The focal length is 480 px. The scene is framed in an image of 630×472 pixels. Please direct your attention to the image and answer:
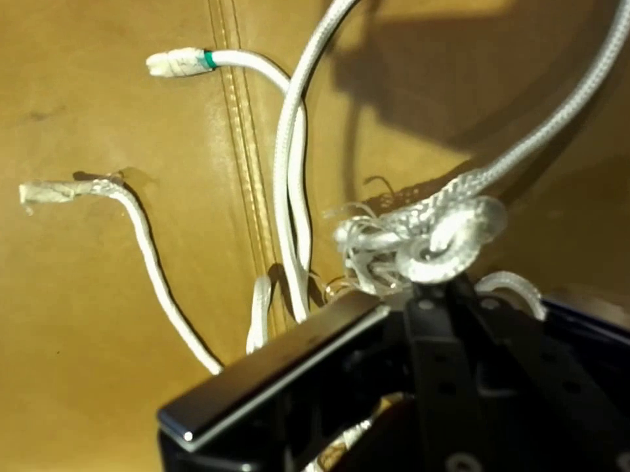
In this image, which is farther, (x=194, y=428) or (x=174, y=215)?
(x=174, y=215)

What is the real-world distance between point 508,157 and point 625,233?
5.6cm

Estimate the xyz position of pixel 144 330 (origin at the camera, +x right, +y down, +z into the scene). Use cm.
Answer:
(-9.4, 5.3, 27.6)

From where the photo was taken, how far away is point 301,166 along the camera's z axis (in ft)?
0.742

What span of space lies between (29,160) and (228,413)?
240 mm

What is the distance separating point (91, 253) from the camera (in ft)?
0.899

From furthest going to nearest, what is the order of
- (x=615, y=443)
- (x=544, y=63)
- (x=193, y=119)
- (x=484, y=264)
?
1. (x=193, y=119)
2. (x=484, y=264)
3. (x=544, y=63)
4. (x=615, y=443)

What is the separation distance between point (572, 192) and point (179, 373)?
0.221 m

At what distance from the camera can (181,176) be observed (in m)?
0.249

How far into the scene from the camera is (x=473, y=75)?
19.4 centimetres

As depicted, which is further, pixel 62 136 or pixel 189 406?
pixel 62 136

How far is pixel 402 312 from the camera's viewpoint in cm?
12.5

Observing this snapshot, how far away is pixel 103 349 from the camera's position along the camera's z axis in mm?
286

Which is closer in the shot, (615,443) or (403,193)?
(615,443)

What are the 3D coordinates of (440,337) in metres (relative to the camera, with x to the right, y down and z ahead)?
(0.028, 0.023, 0.106)

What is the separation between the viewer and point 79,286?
0.281 m

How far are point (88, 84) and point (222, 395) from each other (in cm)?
21.6

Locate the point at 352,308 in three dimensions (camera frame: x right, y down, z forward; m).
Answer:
(0.010, 0.019, 0.124)

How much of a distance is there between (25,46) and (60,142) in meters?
0.050

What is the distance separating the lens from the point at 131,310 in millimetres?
275

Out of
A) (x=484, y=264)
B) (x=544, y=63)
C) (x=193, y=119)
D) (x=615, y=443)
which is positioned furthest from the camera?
(x=193, y=119)

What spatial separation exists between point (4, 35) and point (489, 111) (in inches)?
9.62

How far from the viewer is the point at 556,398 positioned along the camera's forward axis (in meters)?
0.081
